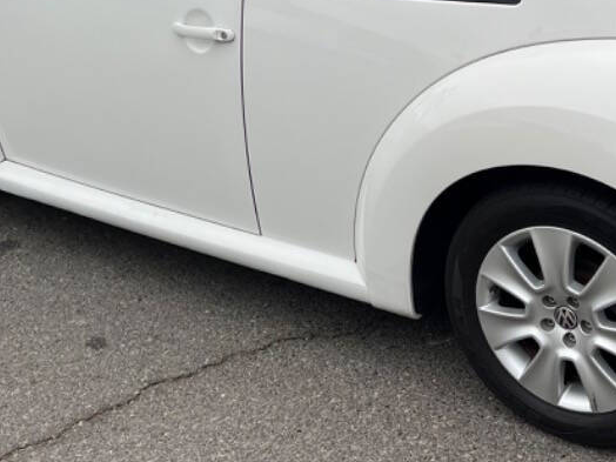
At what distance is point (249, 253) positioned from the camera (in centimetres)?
331

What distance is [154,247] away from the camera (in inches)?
158

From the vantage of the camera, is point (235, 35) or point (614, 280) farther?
point (235, 35)

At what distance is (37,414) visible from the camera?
3180 millimetres

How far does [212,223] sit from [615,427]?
129 centimetres

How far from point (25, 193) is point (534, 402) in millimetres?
1857

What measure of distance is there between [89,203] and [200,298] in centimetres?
45

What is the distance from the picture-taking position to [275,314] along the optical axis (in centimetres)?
357

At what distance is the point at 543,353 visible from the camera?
2.82 m

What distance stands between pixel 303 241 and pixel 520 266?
696mm

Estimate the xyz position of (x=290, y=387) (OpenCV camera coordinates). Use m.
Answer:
(-0.04, 0.42, 3.21)

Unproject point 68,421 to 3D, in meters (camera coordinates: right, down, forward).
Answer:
(-0.62, 0.49, 3.14)

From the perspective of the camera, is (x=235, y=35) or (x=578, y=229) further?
(x=235, y=35)

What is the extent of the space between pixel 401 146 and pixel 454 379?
73 centimetres

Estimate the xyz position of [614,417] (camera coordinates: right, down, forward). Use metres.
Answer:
(0.72, 0.44, 2.75)

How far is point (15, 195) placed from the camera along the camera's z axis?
415 cm

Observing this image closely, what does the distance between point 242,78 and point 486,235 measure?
0.81m

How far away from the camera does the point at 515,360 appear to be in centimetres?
289

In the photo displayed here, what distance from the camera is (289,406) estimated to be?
10.3 ft

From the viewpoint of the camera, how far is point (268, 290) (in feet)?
12.2
